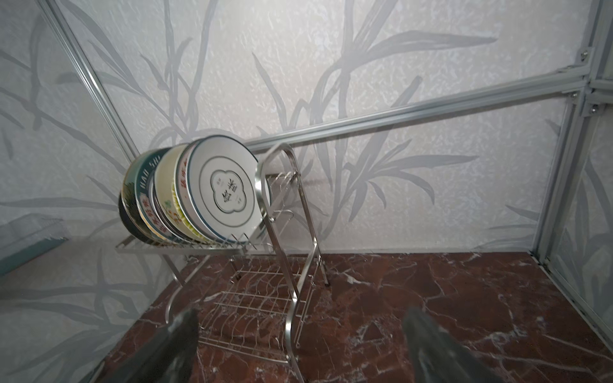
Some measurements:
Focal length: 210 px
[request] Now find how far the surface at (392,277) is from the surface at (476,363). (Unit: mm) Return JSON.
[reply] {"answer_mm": 586}
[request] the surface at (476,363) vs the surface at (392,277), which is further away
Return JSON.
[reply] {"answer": "surface at (392,277)"}
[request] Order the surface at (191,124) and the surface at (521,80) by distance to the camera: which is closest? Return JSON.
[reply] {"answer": "surface at (521,80)"}
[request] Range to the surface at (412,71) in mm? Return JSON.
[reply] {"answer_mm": 480}
